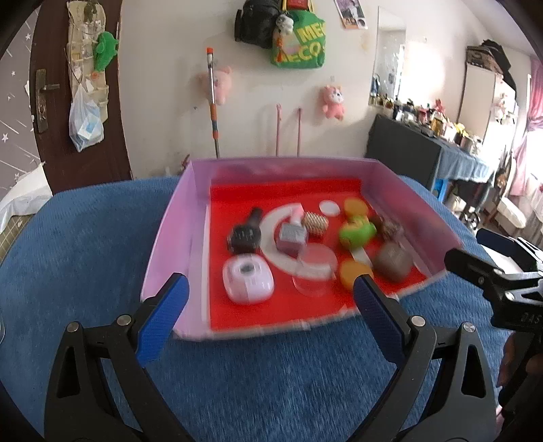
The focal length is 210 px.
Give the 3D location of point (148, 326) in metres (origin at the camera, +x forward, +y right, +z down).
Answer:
(0.063, -0.047, 0.043)

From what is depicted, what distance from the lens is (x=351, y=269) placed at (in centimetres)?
20.1

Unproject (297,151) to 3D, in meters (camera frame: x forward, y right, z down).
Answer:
(1.409, 0.191, -0.458)

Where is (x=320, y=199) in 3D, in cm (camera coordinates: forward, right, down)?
(32.6, 8.1, -2.8)

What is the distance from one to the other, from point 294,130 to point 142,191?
1.185 m

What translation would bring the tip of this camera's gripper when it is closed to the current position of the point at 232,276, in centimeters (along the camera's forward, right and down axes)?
(4.9, -3.3, 1.8)

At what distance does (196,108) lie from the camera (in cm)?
111.4

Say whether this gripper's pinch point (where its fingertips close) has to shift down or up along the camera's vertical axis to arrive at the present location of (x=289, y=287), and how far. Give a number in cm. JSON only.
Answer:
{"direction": "down", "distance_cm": 3.5}

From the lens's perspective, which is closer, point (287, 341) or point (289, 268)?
point (287, 341)

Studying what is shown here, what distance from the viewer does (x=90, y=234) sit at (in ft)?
0.764

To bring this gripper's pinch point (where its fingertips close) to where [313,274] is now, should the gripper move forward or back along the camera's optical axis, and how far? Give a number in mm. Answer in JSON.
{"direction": "forward", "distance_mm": 56}

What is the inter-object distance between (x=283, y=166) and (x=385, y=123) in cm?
136.2

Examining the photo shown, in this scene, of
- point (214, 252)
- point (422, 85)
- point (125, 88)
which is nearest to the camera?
point (214, 252)

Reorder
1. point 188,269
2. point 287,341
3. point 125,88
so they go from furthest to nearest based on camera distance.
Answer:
point 125,88 → point 188,269 → point 287,341

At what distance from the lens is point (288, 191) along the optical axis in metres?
0.319

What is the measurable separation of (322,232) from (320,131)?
128.5 cm

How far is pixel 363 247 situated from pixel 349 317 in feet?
0.340

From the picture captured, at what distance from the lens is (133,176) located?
1.288m

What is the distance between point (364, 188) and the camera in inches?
13.55

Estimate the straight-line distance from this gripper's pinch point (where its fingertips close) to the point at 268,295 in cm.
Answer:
6.3

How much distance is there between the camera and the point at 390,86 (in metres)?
1.200

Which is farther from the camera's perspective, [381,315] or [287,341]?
[287,341]

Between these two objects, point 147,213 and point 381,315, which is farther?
point 147,213

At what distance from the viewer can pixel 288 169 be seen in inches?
12.07

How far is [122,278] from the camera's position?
187mm

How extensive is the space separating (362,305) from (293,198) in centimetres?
24.1

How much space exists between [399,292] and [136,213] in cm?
35.7
